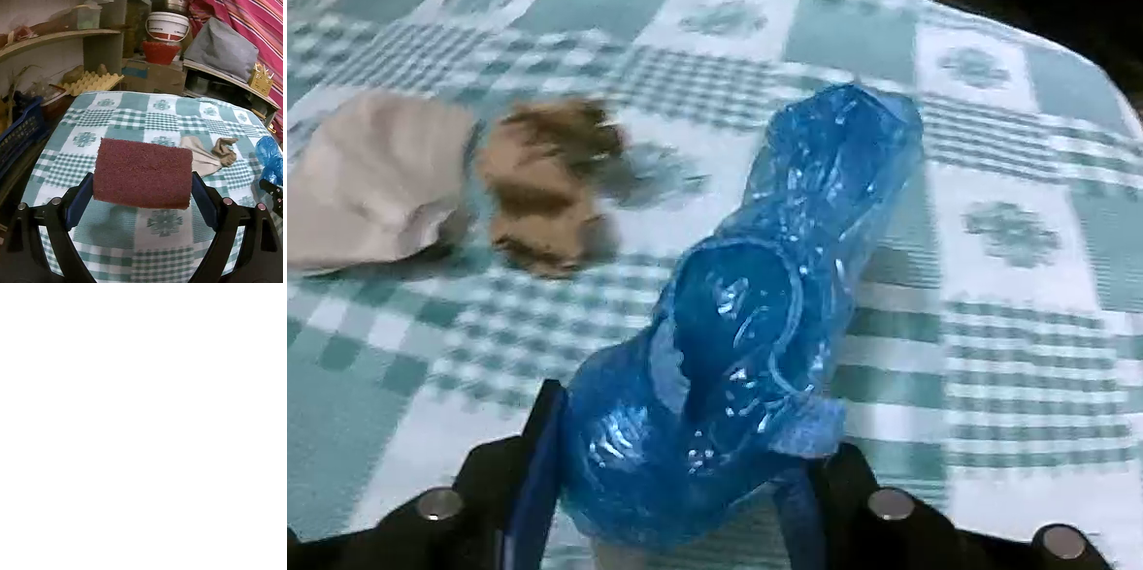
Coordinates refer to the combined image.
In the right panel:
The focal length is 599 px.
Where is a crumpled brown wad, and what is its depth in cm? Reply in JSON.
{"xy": [548, 201], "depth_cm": 20.7}
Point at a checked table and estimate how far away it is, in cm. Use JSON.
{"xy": [1049, 279], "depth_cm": 21.0}
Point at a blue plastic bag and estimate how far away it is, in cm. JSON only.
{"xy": [758, 337], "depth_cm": 9.3}
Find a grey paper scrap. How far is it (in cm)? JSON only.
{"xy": [369, 201], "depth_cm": 19.4}
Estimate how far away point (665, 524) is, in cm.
9.3
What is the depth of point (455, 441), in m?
0.157
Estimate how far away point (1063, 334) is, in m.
0.190
